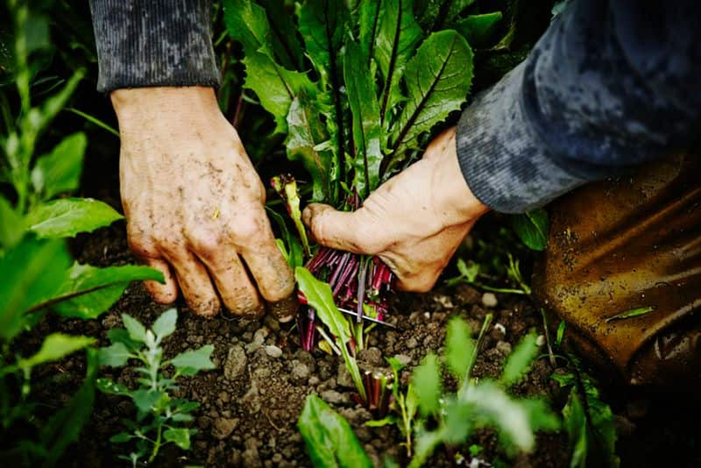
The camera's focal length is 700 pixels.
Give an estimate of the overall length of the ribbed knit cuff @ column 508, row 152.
8.3 cm
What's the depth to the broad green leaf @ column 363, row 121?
51.0 cm
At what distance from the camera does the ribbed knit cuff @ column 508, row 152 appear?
45.8 cm
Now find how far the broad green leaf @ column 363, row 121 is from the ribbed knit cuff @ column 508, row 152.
11.1 cm
